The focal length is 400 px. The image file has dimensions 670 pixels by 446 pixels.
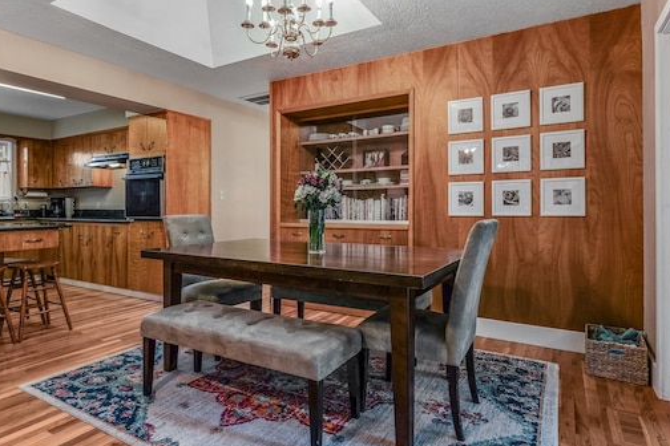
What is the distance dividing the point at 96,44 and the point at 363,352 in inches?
134

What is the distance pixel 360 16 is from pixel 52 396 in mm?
3290

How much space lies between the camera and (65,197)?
6.51m

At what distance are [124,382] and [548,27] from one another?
3888 millimetres

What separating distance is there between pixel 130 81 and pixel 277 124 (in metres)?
1.57

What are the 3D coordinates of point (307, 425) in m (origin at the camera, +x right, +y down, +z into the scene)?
(-0.13, 0.98, 1.98)

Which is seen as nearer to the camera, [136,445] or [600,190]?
[136,445]

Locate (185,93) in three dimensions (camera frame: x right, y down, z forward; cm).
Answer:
(-182, -158, 476)

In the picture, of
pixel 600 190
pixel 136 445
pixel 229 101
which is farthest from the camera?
pixel 229 101

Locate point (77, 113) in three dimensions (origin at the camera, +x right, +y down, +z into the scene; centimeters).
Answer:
(-395, -169, 598)

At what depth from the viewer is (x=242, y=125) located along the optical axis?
5.71m

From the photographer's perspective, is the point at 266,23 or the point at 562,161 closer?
the point at 266,23

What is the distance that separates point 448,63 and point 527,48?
618mm

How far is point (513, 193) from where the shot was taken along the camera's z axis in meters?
3.25

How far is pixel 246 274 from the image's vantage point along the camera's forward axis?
7.21 feet

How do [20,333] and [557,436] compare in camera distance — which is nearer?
[557,436]

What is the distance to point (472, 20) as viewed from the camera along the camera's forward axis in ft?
9.89

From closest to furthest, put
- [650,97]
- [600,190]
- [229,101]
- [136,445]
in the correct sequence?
[136,445] < [650,97] < [600,190] < [229,101]

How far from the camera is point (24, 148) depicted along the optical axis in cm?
616

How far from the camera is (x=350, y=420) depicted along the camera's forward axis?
2.05 metres

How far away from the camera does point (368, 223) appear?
3.93m

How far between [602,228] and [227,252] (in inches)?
105

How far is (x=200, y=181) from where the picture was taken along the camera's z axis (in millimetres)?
5030
